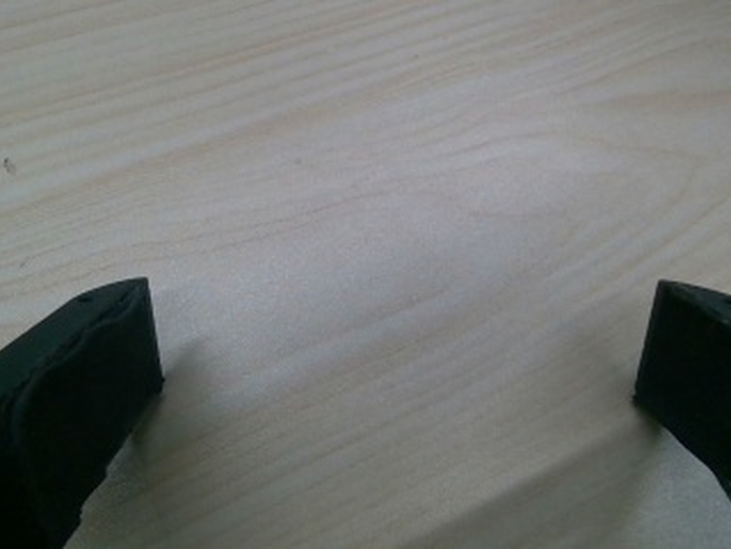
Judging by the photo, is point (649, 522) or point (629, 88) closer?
point (649, 522)

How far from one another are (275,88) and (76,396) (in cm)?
9.4

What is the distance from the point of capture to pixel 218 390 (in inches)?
3.74

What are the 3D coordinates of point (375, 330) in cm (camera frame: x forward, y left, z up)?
(10.1, -0.2, -1.1)

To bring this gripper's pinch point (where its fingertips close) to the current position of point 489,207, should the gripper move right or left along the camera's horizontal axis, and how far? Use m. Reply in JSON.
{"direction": "right", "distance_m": 0.022}

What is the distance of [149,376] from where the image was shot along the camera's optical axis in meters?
0.086

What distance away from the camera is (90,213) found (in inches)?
4.43

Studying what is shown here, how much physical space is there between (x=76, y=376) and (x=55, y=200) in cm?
6.8

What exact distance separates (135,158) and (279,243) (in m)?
0.044

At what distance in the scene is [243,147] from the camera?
0.398ft

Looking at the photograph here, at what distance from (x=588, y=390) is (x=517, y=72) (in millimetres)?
86

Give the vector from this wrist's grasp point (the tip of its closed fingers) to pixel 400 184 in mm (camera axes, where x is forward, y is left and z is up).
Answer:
(3, -1, 29)

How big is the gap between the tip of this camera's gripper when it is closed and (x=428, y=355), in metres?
0.018

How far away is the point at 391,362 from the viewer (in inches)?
3.85

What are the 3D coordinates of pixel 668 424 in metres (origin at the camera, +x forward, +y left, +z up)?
(0.087, -0.052, -0.026)

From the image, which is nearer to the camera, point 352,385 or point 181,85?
point 352,385

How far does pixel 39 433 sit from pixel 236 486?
0.127ft

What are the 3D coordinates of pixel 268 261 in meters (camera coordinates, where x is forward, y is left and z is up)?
(0.107, 0.021, 0.003)

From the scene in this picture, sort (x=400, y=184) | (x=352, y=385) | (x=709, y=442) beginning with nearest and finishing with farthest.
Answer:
(x=709, y=442) → (x=352, y=385) → (x=400, y=184)

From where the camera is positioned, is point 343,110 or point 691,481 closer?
point 691,481

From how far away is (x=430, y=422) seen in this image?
0.305 ft

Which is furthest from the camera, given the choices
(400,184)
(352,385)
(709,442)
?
(400,184)

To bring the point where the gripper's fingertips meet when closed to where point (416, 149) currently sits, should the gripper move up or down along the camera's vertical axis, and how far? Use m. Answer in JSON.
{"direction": "up", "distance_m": 0.038}

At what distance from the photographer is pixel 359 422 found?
0.093m

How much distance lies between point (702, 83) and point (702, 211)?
43mm

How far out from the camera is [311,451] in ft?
0.296

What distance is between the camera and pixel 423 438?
0.092 meters
